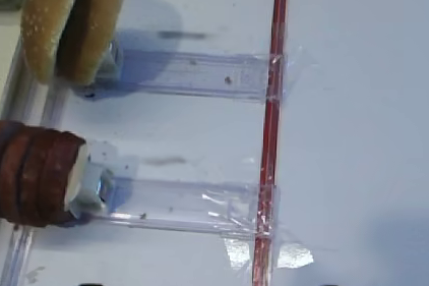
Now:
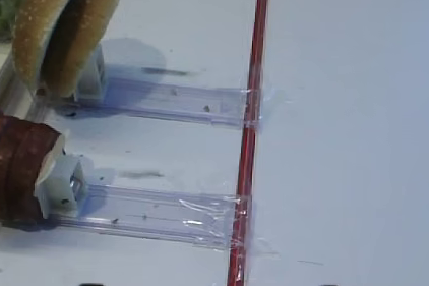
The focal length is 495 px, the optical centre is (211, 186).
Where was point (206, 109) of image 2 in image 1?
[227, 81]
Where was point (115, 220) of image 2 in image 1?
[143, 215]
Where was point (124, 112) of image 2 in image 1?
[143, 88]
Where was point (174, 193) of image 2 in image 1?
[197, 183]
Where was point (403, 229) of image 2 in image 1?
[426, 211]
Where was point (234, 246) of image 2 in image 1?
[258, 237]
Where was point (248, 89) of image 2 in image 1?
[271, 53]
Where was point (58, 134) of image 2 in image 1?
[80, 143]
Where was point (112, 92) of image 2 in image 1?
[129, 65]
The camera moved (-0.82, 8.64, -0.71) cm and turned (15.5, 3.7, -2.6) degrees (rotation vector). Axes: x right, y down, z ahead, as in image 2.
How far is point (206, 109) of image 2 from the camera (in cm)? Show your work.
Same point in image 1: (227, 81)
Lens distortion: small
Without the rotation = (227, 81) rotated by (-15.5, -3.7, 2.6) degrees = (196, 217)
Parallax in y = 217 − 109 = 108 px
Pixels from centre = 217 − 186 = 31 px
Depth = (focal length × move down − pixels from centre × move ahead) / parallax = (495 × 8.64 − 31 × (-0.71)) / 108 = (4276.8 − (-22.01)) / 108 = 4298.81 / 108 = 39.8 cm
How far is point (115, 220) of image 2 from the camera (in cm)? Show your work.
Same point in image 1: (143, 215)
Lens distortion: small
Without the rotation = (143, 215) rotated by (-15.5, -3.7, 2.6) degrees = (101, 352)
Parallax in y = 352 − 220 = 132 px
Pixels from centre = 352 − 186 = 166 px
Depth = (focal length × move down − pixels from centre × move ahead) / parallax = (495 × 8.64 − 166 × (-0.71)) / 132 = (4276.8 − (-117.86)) / 132 = 4394.66 / 132 = 33.3 cm
